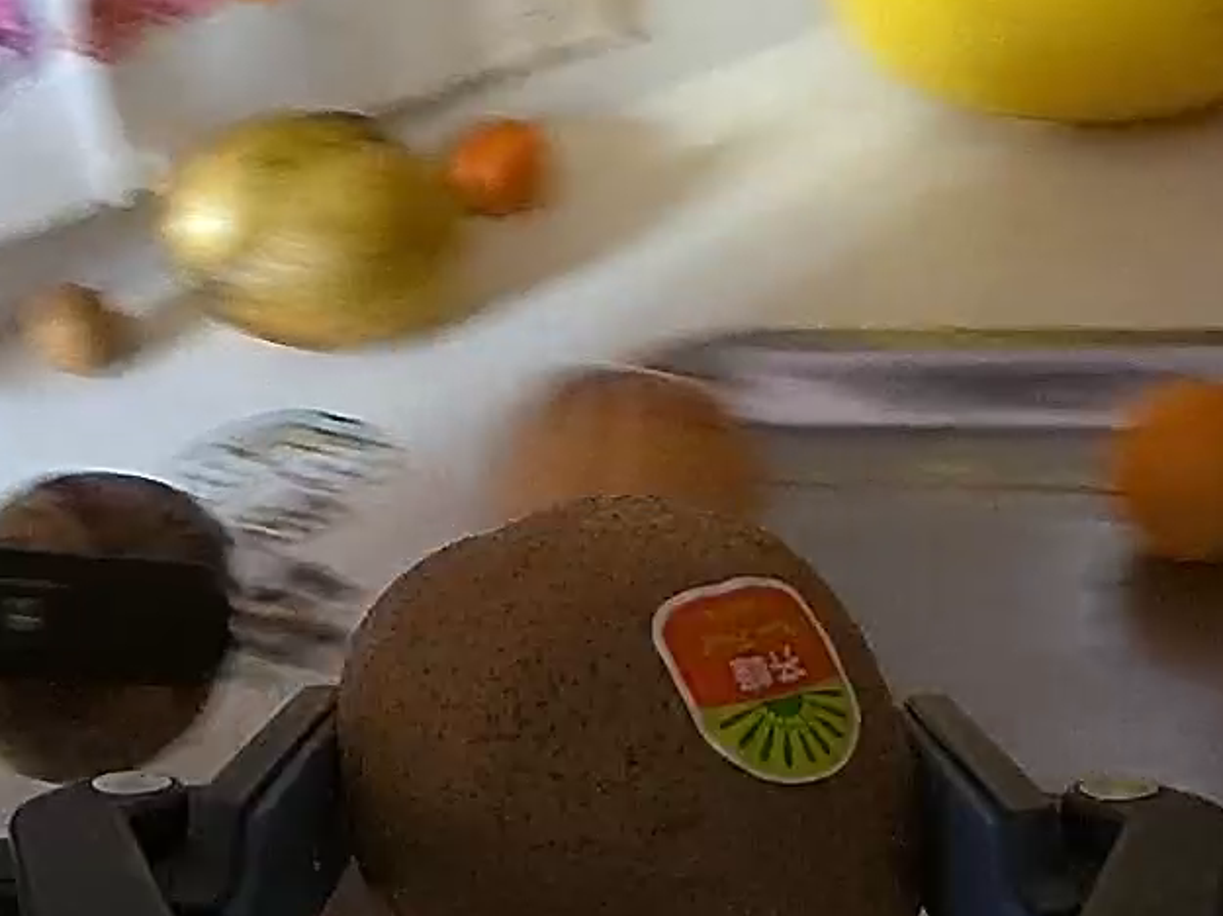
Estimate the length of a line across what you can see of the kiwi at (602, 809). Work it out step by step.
Real span ≈ 4.8 cm
Edge pixels: (350, 834), (915, 780)
Apparent span = sqrt((915 - 350)^2 + (834 - 780)^2) = 568 px
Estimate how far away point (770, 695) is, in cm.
11.6
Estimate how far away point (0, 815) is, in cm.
26.4
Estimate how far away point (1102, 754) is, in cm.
23.1
